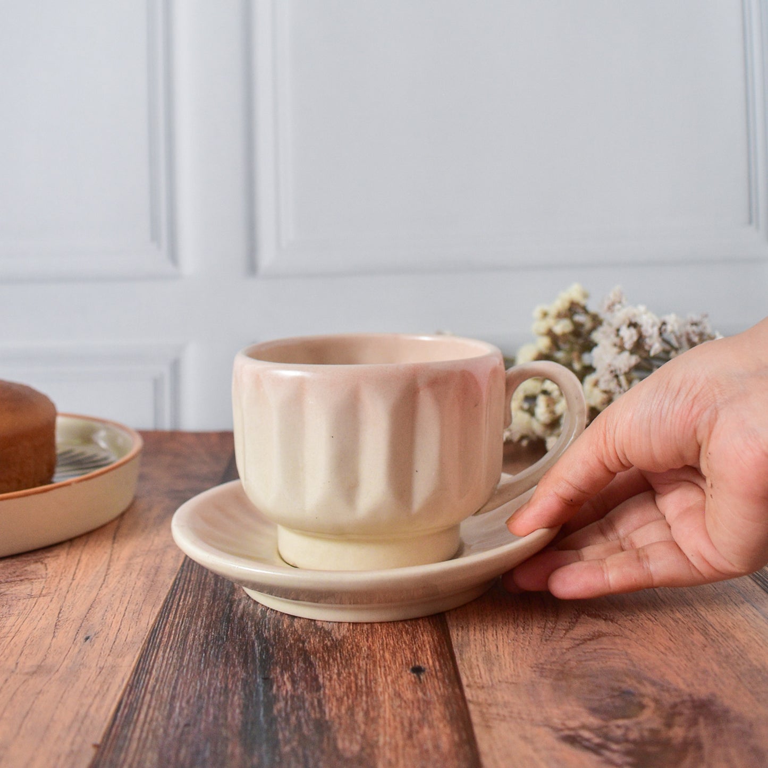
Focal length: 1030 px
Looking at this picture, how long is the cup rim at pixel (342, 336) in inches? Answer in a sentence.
I'd say 3.8 inches.
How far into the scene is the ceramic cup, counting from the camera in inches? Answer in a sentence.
I'd say 13.4 inches.
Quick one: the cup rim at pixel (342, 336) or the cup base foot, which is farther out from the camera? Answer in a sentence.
It's the cup rim.
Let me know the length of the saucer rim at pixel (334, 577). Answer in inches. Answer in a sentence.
I'd put the saucer rim at pixel (334, 577) at 4.7 inches.
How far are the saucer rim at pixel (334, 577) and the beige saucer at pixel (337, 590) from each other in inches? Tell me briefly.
0.2 inches
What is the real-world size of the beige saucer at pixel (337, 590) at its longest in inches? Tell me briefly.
4.7 inches, roughly.
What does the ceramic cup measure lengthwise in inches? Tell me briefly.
Best guess, 4.7 inches.
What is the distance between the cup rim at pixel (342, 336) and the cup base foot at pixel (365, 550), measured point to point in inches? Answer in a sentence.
It's about 3.9 inches.
